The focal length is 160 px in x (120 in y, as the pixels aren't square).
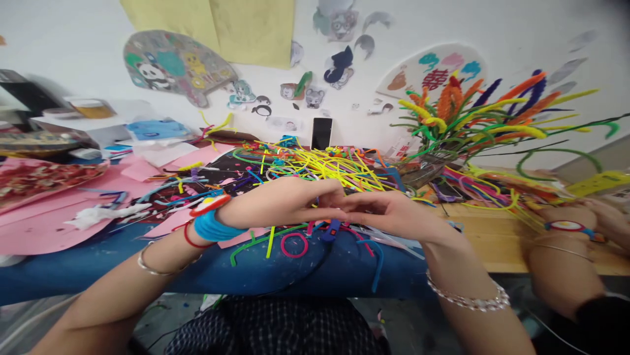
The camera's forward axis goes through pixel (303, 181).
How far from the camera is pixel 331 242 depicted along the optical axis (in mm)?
298

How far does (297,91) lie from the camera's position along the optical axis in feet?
1.612

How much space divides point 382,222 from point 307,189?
0.337 feet

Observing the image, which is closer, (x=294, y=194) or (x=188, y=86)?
(x=294, y=194)

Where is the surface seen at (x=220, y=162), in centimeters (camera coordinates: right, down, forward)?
(-25.0, -7.6, 47.0)

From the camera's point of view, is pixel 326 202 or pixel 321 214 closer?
pixel 321 214

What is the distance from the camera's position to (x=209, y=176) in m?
0.431

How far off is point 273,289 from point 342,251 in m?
0.149

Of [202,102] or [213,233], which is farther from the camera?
[202,102]

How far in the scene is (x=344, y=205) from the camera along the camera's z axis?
200mm

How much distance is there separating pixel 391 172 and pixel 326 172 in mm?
220

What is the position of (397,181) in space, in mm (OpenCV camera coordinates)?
(290, -1, 480)

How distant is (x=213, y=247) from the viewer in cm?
27.2

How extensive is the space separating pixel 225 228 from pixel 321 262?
0.733 feet

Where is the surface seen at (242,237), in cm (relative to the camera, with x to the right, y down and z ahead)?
(-11.3, 14.0, 29.1)

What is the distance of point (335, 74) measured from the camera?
0.477 metres

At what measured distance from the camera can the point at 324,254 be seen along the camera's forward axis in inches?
11.49

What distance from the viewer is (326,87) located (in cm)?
50.5

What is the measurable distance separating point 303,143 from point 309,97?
215 mm

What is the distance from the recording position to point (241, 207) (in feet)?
0.491

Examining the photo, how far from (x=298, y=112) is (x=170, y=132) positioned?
16.68 inches

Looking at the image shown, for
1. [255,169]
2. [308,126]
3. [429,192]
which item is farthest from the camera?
[308,126]

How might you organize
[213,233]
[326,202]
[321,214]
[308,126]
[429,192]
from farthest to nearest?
[308,126]
[429,192]
[326,202]
[321,214]
[213,233]
